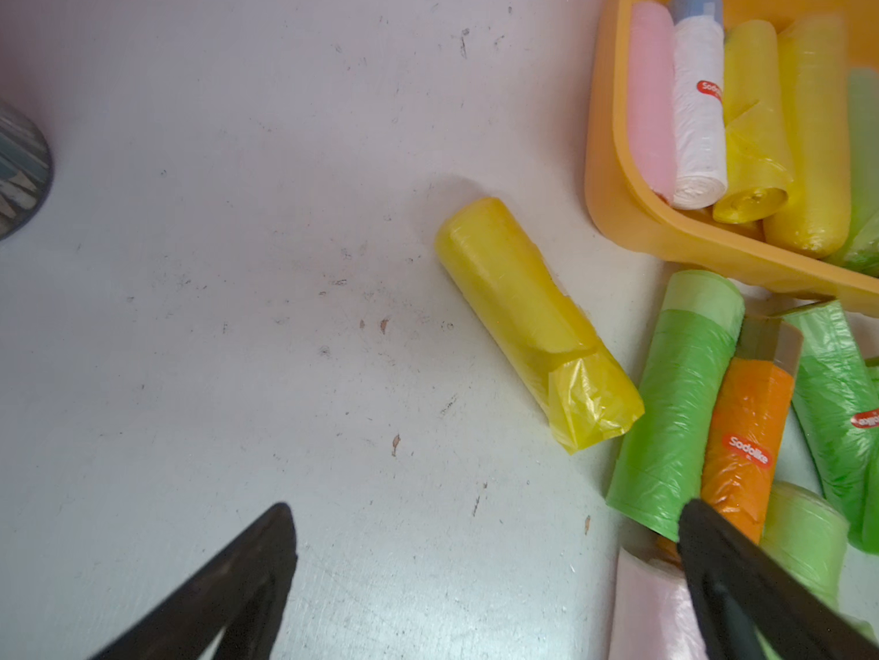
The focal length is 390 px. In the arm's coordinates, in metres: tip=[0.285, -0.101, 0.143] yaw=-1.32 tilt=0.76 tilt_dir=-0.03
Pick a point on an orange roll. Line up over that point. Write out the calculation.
Orange roll: pixel (749, 441)
Where the gripper would land: (425, 462)
Error right in the image ≈ 0.177 m
Error up in the image ≈ 0.009 m
Image right, in the arm's axes = (cos(yaw), sin(yaw)) = (cos(-1.32), sin(-1.32)) = (0.248, -0.969)
Image up, in the arm's axes = (-sin(yaw), cos(yaw)) = (0.969, 0.248)
Move = error right · image right + error up · image up = 0.177 · (0.248, -0.969) + 0.009 · (0.969, 0.248) = (0.053, -0.169) m
Goal = tip + move = (0.285, -0.101) + (0.053, -0.169) = (0.338, -0.270) m
Distance to move = √(0.053² + (-0.169)²) = 0.177 m
Lined up before the move (within 0.02 m)? 0.177 ≥ 0.02, so no
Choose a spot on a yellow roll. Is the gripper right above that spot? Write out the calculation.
Yellow roll: pixel (538, 326)
Where the gripper would land: (425, 462)
Error right in the image ≈ 0.051 m
Error up in the image ≈ 0.066 m
Image right, in the arm's axes = (cos(yaw), sin(yaw)) = (cos(-1.32), sin(-1.32)) = (0.248, -0.969)
Image up, in the arm's axes = (-sin(yaw), cos(yaw)) = (0.969, 0.248)
Move = error right · image right + error up · image up = 0.051 · (0.248, -0.969) + 0.066 · (0.969, 0.248) = (0.077, -0.033) m
Goal = tip + move = (0.285, -0.101) + (0.077, -0.033) = (0.362, -0.134) m
Distance to move = √(0.077² + (-0.033)²) = 0.084 m
Lined up (within 0.02 m)? 0.084 ≥ 0.02, so no
